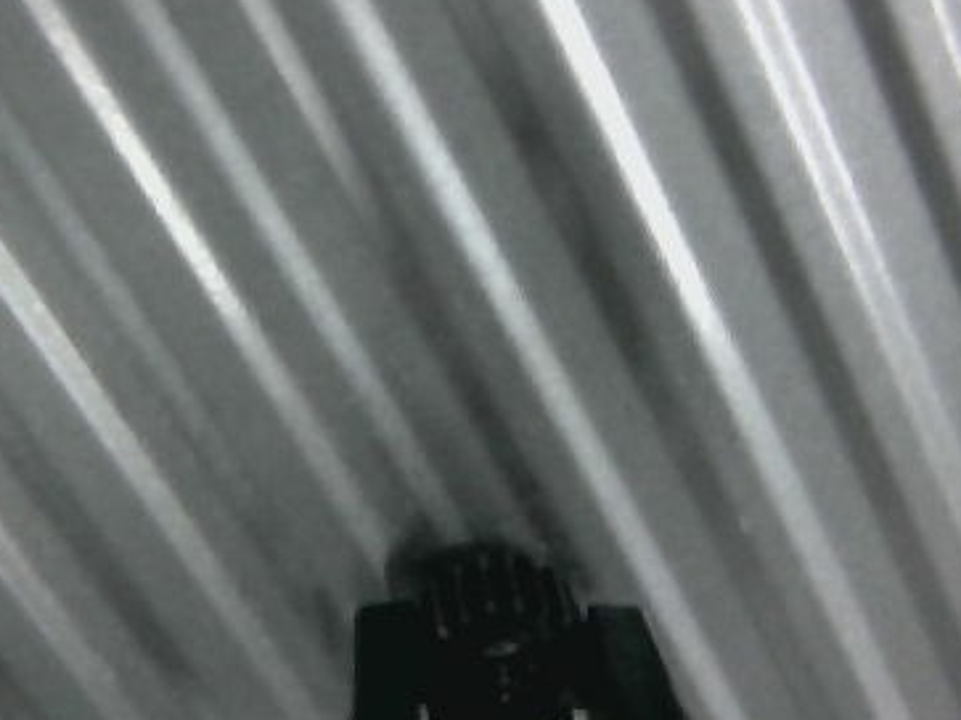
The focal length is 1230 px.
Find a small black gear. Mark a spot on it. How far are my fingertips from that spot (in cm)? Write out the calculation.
Where the fingertips would meet: pixel (501, 684), depth ≈ 16.0 cm
Small black gear: pixel (501, 612), depth ≈ 14.8 cm
Forward = object depth − fingertip depth = 14.8 − 16.0 = -1.2 cm
Right of the fingertips ≈ -0.1 cm
Down from the fingertips ≈ -1.3 cm
Straight-line distance = √(forward² + right² + down²) = √((-1.2)² + (-0.1)² + (-1.3)²) = 1.8 cm
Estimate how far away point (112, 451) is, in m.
0.15
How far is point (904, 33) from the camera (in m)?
0.14
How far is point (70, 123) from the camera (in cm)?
13.7
